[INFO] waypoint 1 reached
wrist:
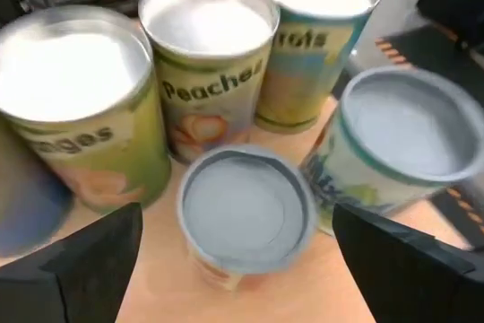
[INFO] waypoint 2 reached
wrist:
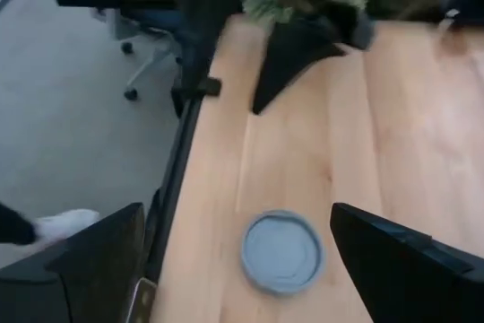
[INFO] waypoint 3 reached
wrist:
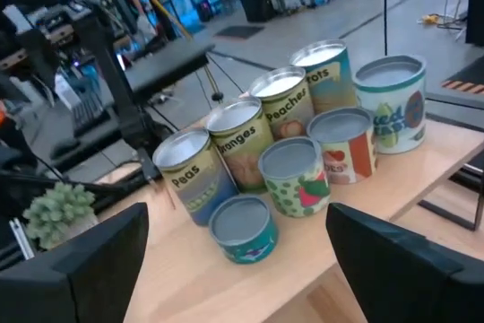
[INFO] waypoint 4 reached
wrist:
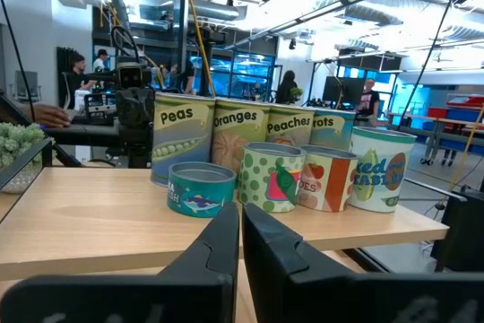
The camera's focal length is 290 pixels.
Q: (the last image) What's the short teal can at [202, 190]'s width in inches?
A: It measures about 2.3 inches.
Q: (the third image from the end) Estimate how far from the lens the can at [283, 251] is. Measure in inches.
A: The depth is 9.2 inches.
